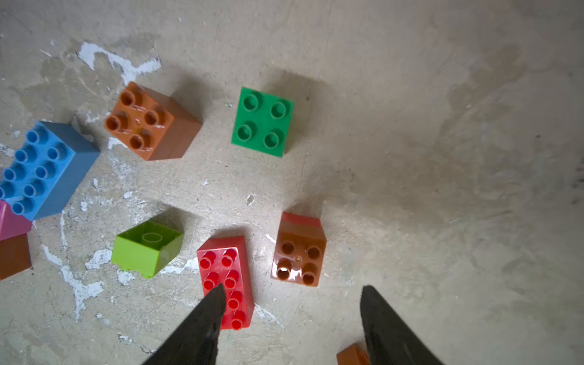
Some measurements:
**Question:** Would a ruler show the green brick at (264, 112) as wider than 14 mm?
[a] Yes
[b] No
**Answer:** a

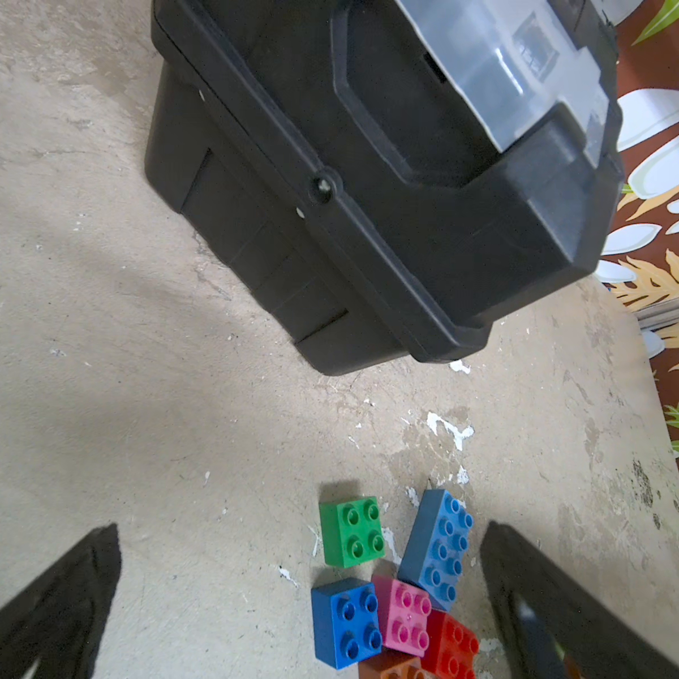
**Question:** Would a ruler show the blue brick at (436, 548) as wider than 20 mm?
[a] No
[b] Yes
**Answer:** b

